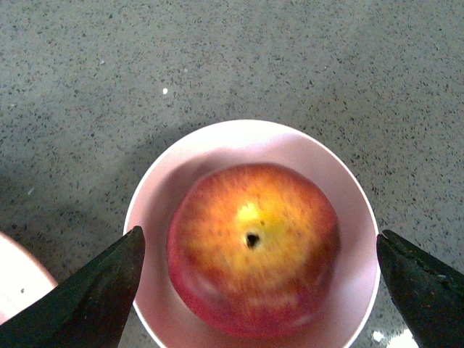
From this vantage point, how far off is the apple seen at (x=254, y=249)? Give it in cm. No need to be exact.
Estimated at 10 centimetres.
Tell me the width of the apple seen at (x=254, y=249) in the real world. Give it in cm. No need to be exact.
Roughly 7 centimetres.
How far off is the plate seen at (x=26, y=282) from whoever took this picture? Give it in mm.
Maybe 137 millimetres.
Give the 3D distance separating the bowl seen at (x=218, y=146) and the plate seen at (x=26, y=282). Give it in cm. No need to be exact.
Somewhere around 11 centimetres.
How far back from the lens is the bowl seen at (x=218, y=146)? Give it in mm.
The bowl seen at (x=218, y=146) sits about 150 millimetres away.
